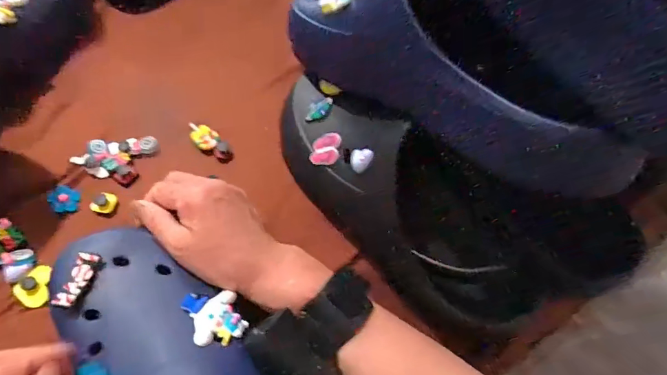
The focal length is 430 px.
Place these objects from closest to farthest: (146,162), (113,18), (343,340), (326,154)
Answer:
(343,340) → (326,154) → (146,162) → (113,18)

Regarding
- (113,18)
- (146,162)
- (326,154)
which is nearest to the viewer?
(326,154)

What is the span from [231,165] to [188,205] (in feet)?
0.360

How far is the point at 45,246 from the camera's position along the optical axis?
34.2cm

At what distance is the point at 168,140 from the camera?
40.7 cm

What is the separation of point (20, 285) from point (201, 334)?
0.593 feet

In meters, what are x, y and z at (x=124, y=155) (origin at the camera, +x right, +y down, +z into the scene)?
(-0.195, -0.029, 0.384)

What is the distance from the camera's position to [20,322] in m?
0.319

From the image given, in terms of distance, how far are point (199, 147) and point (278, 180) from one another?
82 millimetres

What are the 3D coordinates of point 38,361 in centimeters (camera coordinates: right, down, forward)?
(-16.5, 9.8, 22.9)

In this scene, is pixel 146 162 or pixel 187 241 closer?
pixel 187 241

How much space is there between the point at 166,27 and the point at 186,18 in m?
0.026

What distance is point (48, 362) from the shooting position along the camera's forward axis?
0.231m

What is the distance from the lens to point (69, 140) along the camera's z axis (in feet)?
1.275

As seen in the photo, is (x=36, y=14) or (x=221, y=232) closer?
(x=221, y=232)

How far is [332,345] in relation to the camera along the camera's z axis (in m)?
0.290

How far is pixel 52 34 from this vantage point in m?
0.422

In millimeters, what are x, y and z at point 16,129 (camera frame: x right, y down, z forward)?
(-304, -56, 385)

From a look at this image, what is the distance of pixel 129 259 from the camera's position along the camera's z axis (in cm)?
29.8

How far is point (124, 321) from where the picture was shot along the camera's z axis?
268 mm

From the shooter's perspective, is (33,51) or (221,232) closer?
(221,232)

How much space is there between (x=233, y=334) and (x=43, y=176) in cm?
24.3

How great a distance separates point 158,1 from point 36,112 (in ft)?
0.643
